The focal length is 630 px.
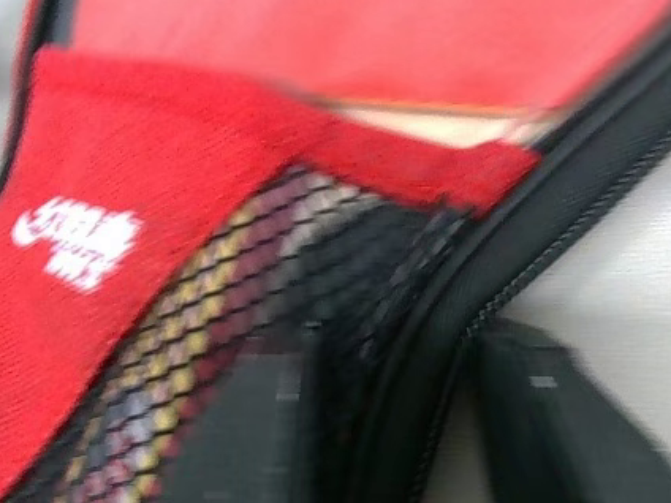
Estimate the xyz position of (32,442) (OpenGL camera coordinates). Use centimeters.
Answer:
(-5.4, -3.4, -10.7)

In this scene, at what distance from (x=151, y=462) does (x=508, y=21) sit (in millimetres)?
89

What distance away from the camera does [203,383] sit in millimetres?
94

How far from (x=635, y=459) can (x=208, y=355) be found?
0.06m

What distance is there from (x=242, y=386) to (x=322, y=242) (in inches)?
1.27

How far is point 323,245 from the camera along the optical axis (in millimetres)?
99

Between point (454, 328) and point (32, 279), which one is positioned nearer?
point (454, 328)

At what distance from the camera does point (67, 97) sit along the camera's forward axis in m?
0.14

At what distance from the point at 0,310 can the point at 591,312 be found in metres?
0.11

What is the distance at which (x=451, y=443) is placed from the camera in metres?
0.09

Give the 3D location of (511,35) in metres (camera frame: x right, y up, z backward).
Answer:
(0.028, 0.034, -0.100)

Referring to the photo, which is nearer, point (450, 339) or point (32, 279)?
point (450, 339)

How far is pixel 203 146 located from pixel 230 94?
11 millimetres

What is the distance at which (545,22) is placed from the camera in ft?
0.32

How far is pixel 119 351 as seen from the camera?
4.15 inches

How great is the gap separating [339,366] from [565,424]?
33 millimetres

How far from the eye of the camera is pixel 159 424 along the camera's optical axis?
9.4 cm

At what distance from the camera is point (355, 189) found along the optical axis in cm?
10.1

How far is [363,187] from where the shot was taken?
0.10 m

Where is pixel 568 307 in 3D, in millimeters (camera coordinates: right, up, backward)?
(35, -8, -93)
